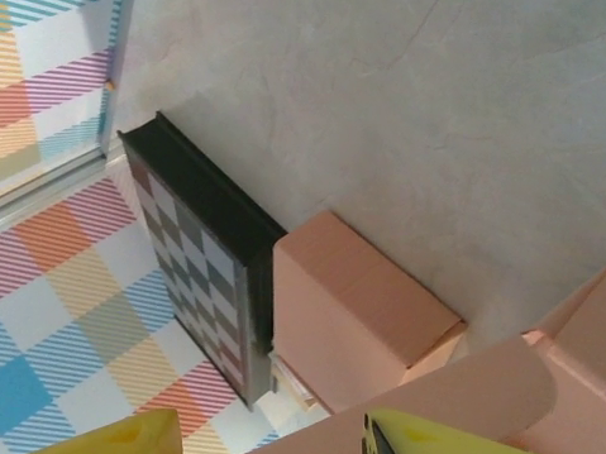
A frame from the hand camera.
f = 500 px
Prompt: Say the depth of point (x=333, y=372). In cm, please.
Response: 32.6 cm

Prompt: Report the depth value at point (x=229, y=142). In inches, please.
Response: 14.4 in

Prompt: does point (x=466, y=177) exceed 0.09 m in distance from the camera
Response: yes

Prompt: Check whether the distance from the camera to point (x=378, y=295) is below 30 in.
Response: yes

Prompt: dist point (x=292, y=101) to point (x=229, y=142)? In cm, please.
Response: 10.1 cm

